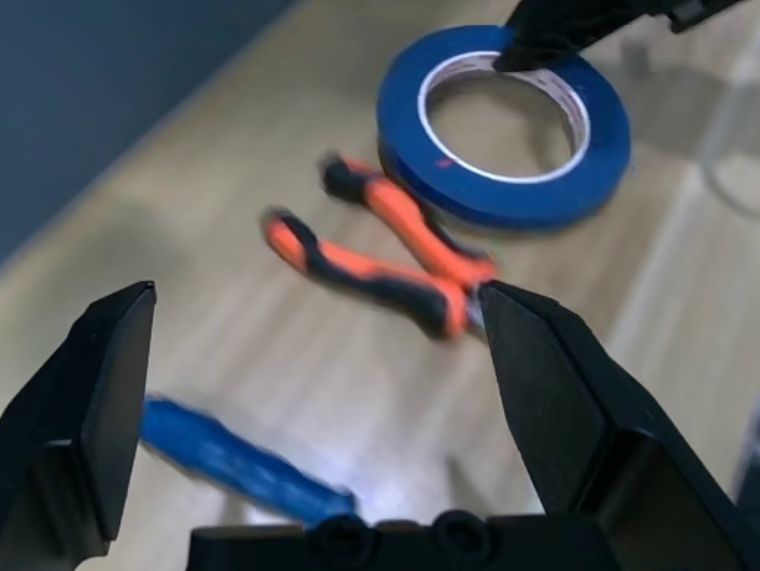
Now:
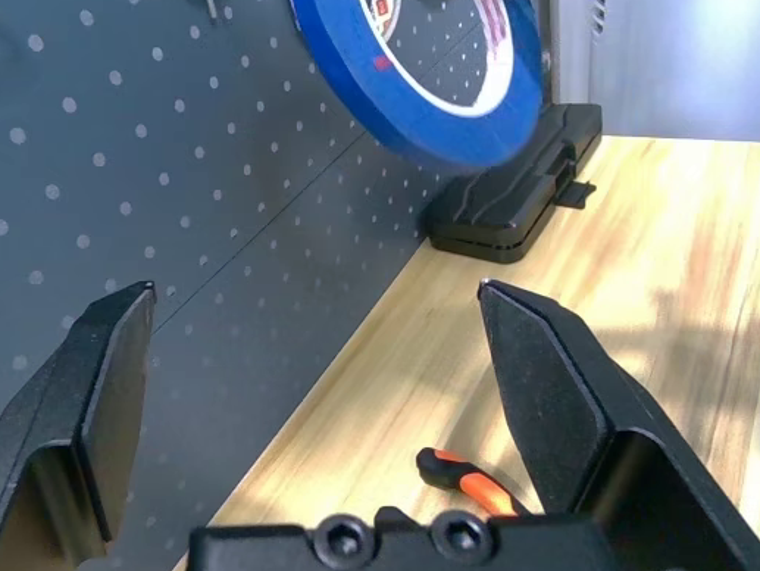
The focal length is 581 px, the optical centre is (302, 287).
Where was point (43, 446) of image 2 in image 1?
on the gripper
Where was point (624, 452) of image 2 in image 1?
on the gripper
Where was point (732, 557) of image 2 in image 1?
on the gripper
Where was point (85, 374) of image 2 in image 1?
on the gripper
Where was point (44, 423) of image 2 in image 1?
on the gripper
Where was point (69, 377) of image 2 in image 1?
on the gripper
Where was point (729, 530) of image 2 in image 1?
on the gripper
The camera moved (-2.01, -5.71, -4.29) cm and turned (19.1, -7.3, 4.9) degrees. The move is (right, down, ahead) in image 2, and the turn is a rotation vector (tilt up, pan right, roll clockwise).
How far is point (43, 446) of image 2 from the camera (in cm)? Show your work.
In image 1: it moves with the camera, so can't triangulate
Estimated depth ≈ 7.7 cm
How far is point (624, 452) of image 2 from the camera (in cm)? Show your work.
In image 1: it moves with the camera, so can't triangulate
Estimated depth ≈ 8.2 cm
